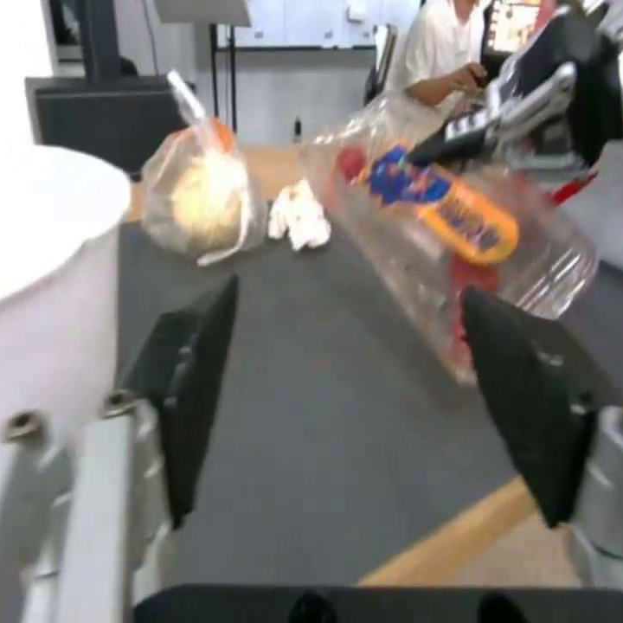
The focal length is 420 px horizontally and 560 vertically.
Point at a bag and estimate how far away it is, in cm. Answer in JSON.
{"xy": [205, 213], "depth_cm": 36.6}
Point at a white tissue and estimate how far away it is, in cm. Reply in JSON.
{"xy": [298, 215], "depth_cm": 44.7}
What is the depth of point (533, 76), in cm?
23.2
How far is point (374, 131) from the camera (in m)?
0.33
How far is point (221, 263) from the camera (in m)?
0.38
